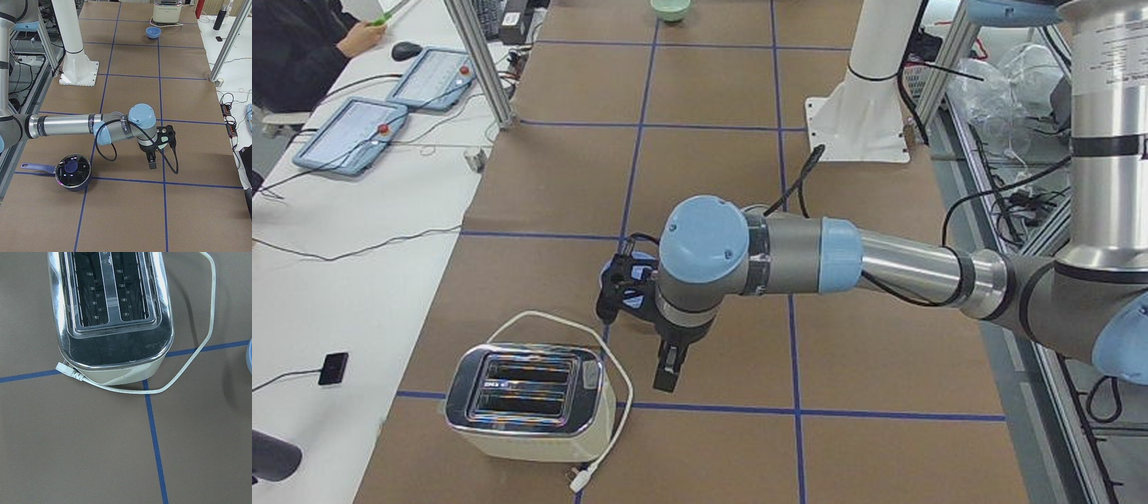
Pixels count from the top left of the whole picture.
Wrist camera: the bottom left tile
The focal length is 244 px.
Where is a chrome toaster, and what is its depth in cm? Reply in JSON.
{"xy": [110, 309], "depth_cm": 31.0}
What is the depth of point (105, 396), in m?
0.48
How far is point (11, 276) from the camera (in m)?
0.50
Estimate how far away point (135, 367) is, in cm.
32.2
